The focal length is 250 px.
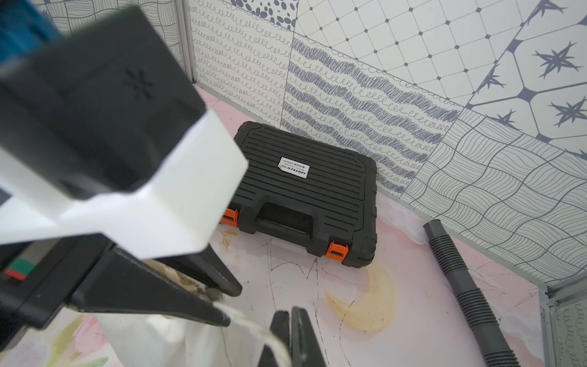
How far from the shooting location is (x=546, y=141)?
465mm

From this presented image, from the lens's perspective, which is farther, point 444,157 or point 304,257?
point 444,157

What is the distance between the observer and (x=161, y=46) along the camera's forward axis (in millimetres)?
54

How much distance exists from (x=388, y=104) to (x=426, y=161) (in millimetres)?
158

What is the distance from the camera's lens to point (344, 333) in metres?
0.447

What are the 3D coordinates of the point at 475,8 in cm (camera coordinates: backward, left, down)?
(-42.0, -30.4, -27.2)

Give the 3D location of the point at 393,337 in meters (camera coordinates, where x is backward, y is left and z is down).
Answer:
(-0.457, -0.182, 0.261)

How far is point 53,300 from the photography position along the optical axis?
8.5 cm

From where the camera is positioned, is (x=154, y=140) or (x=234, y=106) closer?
(x=154, y=140)

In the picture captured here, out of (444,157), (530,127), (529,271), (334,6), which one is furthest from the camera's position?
(529,271)

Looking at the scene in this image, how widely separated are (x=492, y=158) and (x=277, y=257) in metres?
0.487

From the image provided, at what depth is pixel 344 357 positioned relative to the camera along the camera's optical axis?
0.424 m

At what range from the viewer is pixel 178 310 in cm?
12.4

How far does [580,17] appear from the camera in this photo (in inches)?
14.49

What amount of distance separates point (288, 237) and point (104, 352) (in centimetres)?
33.4

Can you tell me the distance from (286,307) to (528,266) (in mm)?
599

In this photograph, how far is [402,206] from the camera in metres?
0.666

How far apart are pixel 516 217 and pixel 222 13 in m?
0.880

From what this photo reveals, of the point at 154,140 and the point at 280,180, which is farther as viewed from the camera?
the point at 280,180

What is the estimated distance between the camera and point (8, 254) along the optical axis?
0.083 m

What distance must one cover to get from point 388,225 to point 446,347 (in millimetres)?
246

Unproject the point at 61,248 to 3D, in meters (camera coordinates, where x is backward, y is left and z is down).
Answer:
(-0.091, 0.087, 0.023)

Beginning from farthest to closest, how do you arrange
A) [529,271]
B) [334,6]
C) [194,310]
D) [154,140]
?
[529,271] > [334,6] > [194,310] > [154,140]
